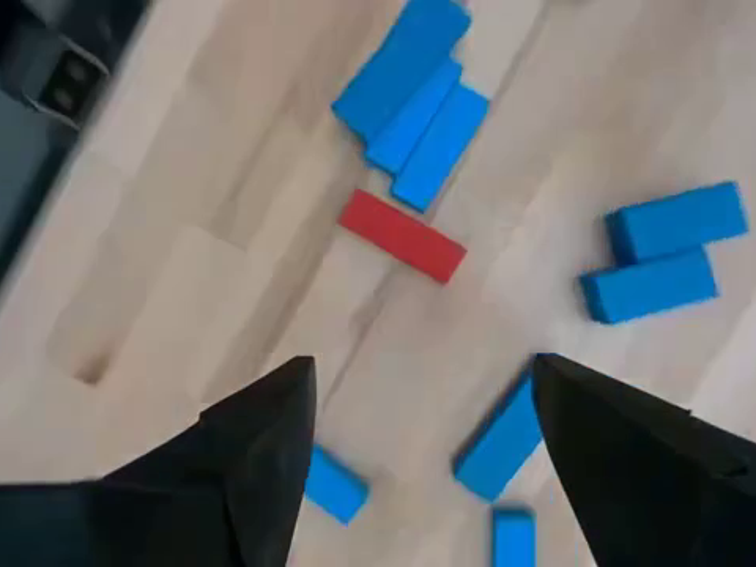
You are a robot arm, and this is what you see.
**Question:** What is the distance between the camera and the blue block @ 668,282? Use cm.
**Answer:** The depth is 28.1 cm.

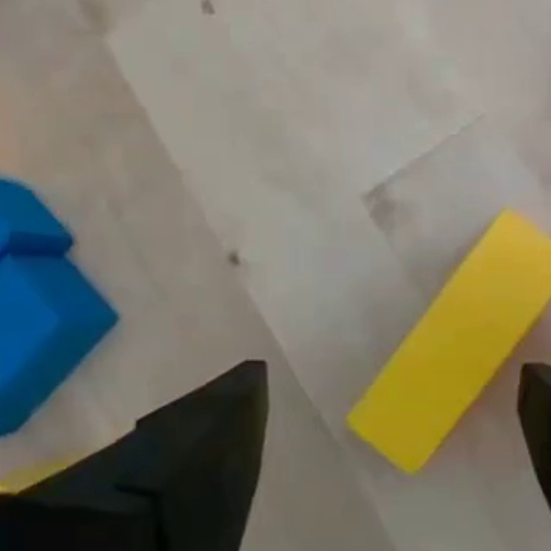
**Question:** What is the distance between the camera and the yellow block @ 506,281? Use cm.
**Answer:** The depth is 15.0 cm.

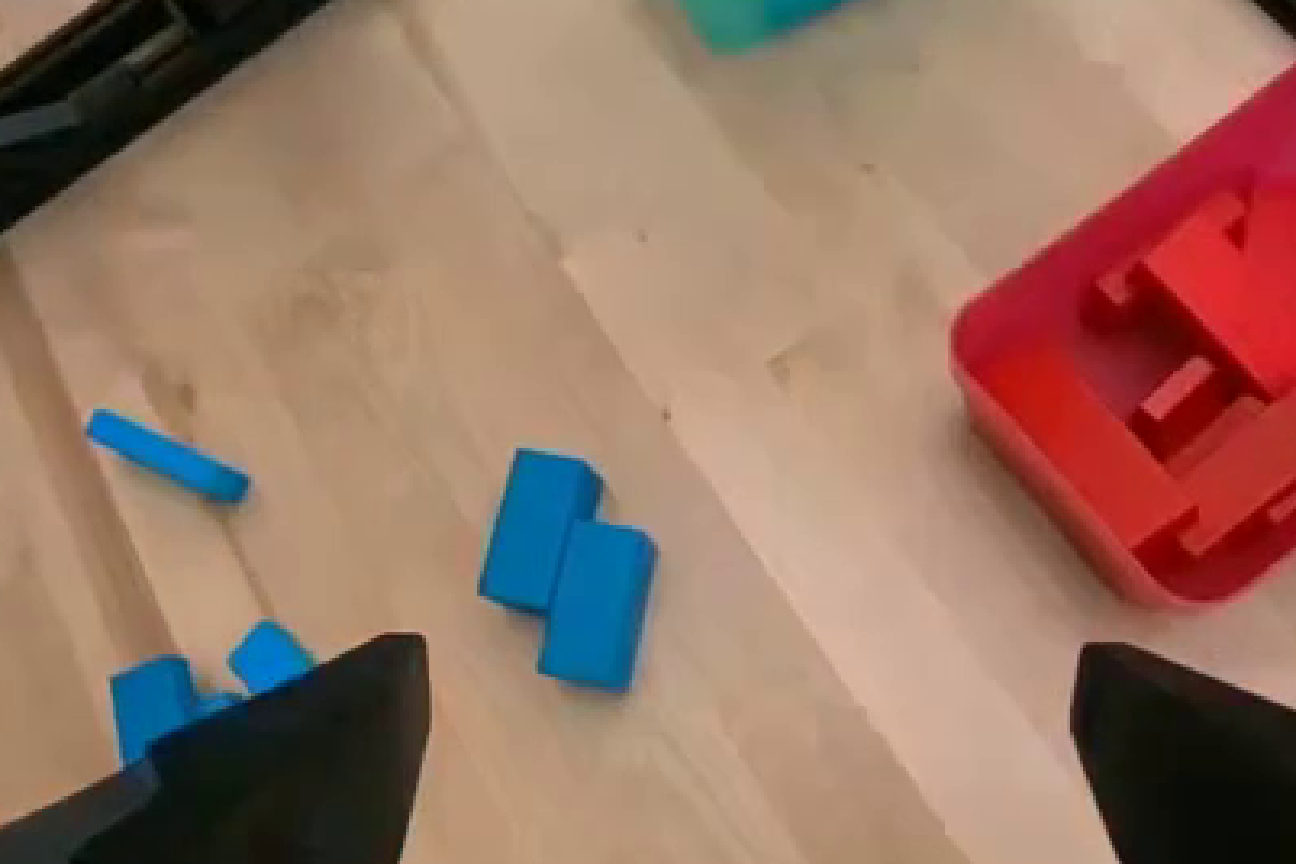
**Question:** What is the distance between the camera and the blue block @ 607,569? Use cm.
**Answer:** The depth is 39.9 cm.

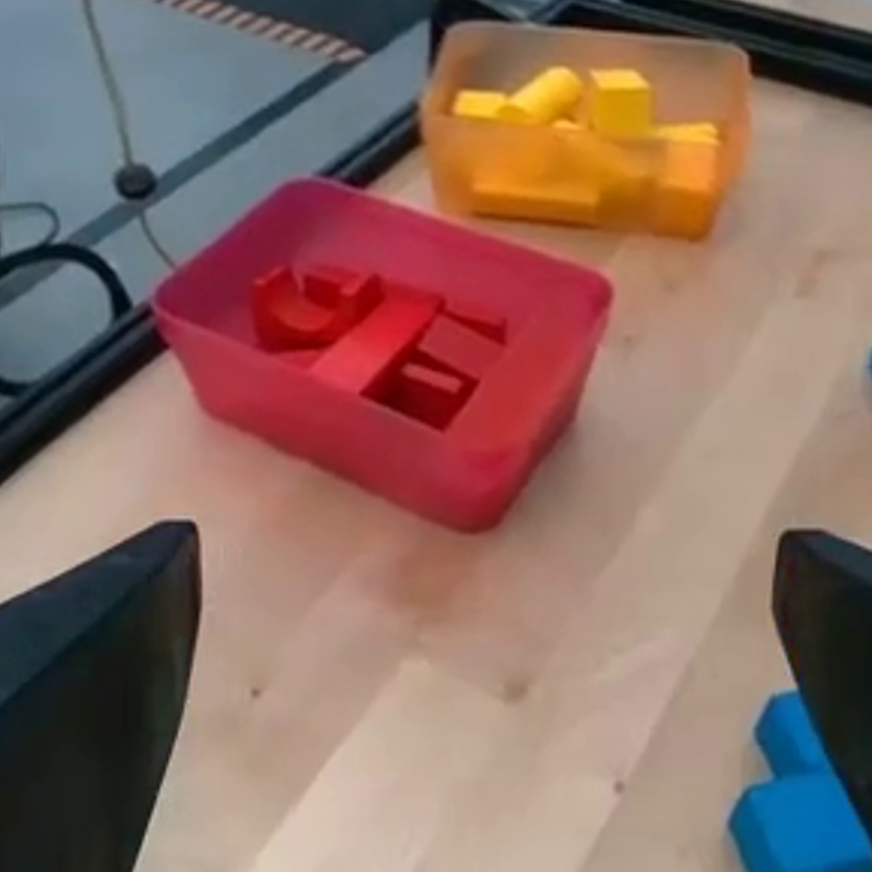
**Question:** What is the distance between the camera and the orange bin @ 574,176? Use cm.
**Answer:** The depth is 56.9 cm.

